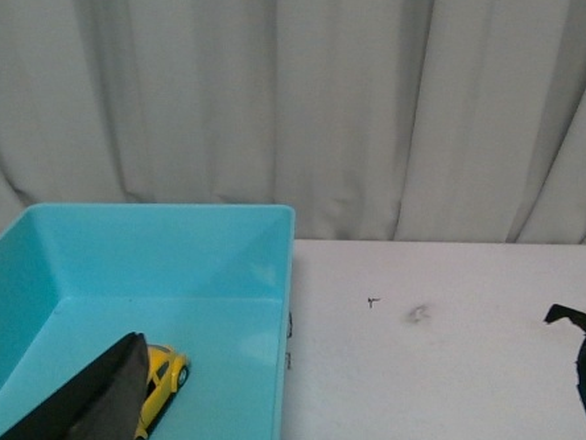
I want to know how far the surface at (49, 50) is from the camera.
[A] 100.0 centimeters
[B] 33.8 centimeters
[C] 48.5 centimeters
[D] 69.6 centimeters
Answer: C
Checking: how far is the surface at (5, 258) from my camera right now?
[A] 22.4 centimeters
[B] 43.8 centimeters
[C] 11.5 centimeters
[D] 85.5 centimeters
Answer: B
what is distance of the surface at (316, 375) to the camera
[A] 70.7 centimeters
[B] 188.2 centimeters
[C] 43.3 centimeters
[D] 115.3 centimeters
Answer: C
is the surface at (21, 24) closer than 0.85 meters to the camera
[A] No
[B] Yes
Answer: B
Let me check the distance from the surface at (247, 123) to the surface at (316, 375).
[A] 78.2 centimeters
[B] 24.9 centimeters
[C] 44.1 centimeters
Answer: B
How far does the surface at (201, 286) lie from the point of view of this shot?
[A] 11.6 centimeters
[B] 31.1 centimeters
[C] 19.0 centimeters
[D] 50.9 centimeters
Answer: D
